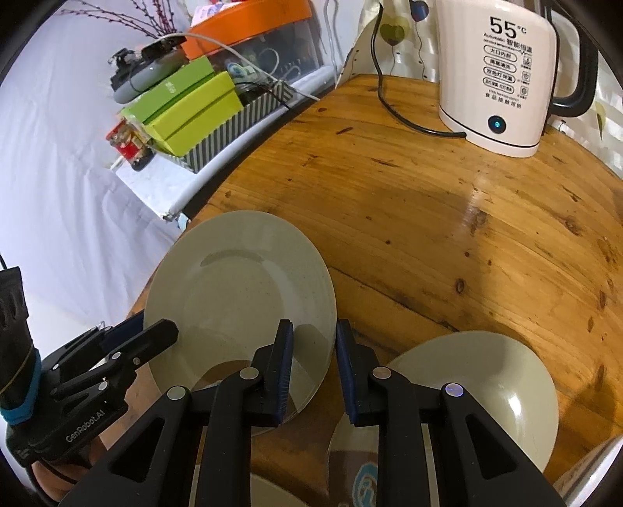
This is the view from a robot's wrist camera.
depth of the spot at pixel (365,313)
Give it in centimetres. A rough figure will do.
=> The camera sees the spot at pixel (365,313) at a depth of 15 centimetres.
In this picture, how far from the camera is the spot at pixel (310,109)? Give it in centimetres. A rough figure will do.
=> In this image, the depth of the spot at pixel (310,109) is roughly 31 centimetres.
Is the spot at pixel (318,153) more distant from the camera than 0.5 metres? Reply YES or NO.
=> NO.
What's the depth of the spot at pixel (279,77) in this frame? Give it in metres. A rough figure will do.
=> In camera coordinates, the spot at pixel (279,77) has a depth of 0.37 metres.
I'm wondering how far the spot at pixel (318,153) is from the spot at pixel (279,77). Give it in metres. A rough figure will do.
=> The direct distance between the spot at pixel (279,77) and the spot at pixel (318,153) works out to 0.29 metres.
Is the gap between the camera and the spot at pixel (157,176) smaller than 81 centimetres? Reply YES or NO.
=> YES.
